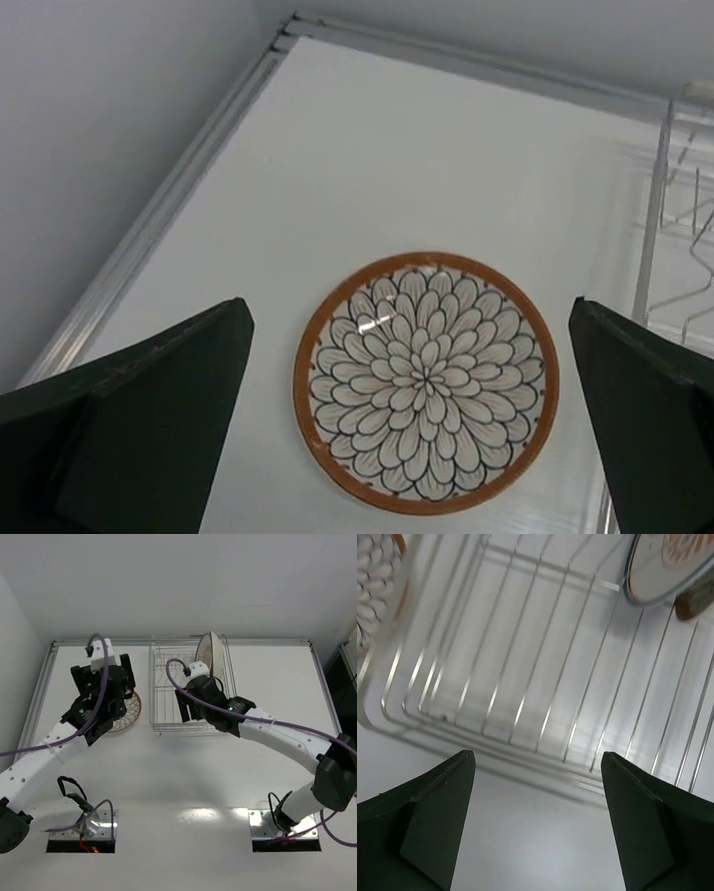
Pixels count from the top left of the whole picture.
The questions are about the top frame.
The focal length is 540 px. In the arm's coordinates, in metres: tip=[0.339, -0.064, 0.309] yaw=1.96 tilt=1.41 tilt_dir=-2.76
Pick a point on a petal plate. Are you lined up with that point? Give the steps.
Petal plate: at (424, 381)
Spot straight below the gripper: (411, 474)
Error right in the picture ≈ 0.010 m
Error up in the picture ≈ 0.072 m
Picture right, in the arm's axes = (cos(yaw), sin(yaw)) = (cos(1.96), sin(1.96)) = (-0.379, 0.925)
Picture up, in the arm's axes = (-sin(yaw), cos(yaw)) = (-0.925, -0.379)
Move = error right × picture right + error up × picture up = 0.010 × (-0.379, 0.925) + 0.072 × (-0.925, -0.379) = (-0.070, -0.018) m
New position = tip + move = (0.339, -0.064) + (-0.070, -0.018) = (0.269, -0.082) m
Length of the move = √((-0.070)² + (-0.018)²) = 0.072 m
Lined up (within 0.02 m)? 0.072 ≥ 0.02, so no
